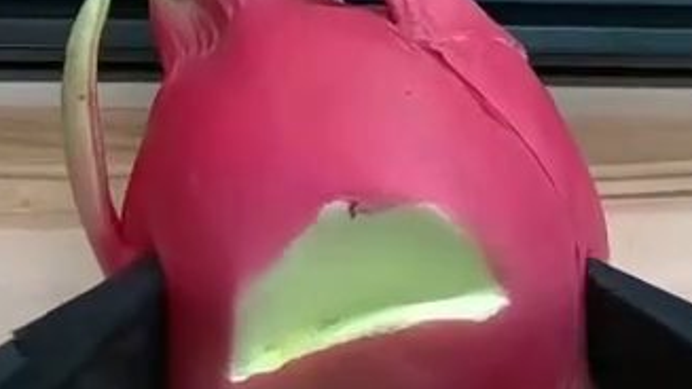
What's the distance from my viewpoint to pixel (178, 303)? Give it in inches.
around 3.5 in
Tell me which of pixel (225, 136) and pixel (616, 77) is more distant from the lens.
pixel (616, 77)
Depth reading at pixel (187, 108)? Give it in inches.
around 3.8 in
How much more depth does pixel (678, 108) have than pixel (401, 168)? Give it in inches.
around 3.1 in
What distance is pixel (538, 381) from the camera at? Give it in inches.
around 3.4 in
Estimate the real-world distance between pixel (538, 381) and pixel (616, 77). Give it in inches.
around 4.1 in
How much is the distance from pixel (225, 136) to pixel (178, 303)? Give it in inches.
around 0.9 in
